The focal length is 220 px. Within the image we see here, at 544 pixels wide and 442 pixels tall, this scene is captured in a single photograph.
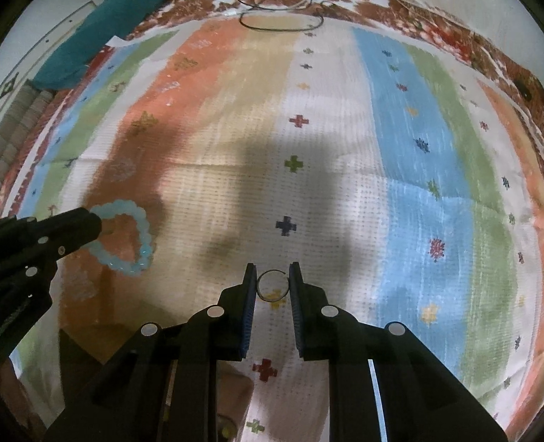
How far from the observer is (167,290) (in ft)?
0.518

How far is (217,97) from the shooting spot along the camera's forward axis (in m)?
0.225

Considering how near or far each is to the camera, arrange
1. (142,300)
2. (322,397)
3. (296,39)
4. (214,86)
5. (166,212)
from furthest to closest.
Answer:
(296,39) > (214,86) > (166,212) > (142,300) > (322,397)

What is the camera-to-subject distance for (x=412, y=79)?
0.234 metres

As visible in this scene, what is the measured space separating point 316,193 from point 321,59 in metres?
0.222

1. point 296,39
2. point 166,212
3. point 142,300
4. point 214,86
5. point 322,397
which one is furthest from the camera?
point 296,39

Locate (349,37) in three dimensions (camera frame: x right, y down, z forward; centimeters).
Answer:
(13.9, -33.5, 27.5)

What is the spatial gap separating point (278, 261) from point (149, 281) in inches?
4.34

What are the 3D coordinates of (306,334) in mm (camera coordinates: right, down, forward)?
(12, 41, 71)

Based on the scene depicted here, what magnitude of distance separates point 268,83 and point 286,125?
0.261 feet

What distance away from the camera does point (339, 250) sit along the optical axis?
0.160 m

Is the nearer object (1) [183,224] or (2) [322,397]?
(2) [322,397]

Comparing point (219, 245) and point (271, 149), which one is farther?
point (271, 149)

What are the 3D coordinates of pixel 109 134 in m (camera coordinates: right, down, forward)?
(-0.222, -0.117, 0.218)

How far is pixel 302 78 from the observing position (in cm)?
22.8

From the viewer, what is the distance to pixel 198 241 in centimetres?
17.0

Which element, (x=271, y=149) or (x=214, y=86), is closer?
(x=271, y=149)

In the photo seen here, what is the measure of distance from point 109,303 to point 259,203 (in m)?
0.170

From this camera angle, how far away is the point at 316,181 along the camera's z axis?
179mm

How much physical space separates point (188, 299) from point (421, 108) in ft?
1.117

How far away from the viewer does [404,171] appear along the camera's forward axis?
0.582 ft

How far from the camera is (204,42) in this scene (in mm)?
279

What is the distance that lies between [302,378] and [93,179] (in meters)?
0.297
